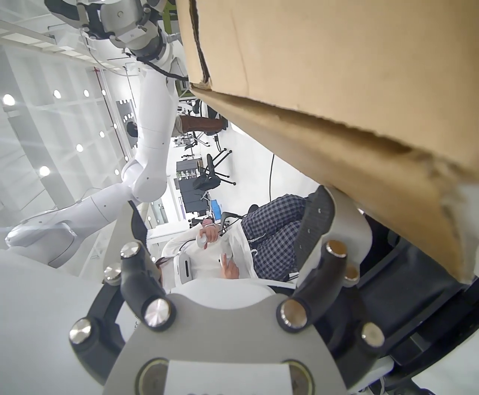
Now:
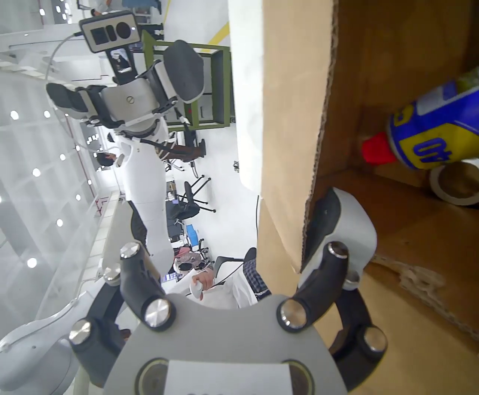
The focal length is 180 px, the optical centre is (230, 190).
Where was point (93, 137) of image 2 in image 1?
[129, 115]
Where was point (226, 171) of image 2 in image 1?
[246, 143]
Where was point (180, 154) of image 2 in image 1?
[204, 126]
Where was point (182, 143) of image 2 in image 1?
[206, 115]
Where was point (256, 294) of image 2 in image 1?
[249, 241]
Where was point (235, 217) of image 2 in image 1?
[252, 188]
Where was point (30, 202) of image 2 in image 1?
[75, 173]
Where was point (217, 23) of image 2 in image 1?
out of view
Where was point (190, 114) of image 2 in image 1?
hidden
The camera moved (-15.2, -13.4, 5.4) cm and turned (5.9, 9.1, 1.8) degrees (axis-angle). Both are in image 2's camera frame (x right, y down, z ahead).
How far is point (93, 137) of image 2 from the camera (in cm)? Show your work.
Match in image 1: (129, 115)
Lens distortion: small
Corrected for the turn = (129, 115) rotated by (-5.9, -9.1, -1.8) degrees = (90, 133)
Disparity in y = 133 − 137 = -4 px, too small to triangulate
Depth by eye ≈ 539.7 cm
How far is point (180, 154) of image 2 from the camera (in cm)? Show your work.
Match in image 1: (204, 126)
Lens distortion: small
Corrected for the turn = (204, 126) rotated by (-5.9, -9.1, -1.8) degrees = (173, 146)
Disparity in y = 146 − 154 = -8 px, too small to triangulate
Depth by eye ≈ 288.3 cm
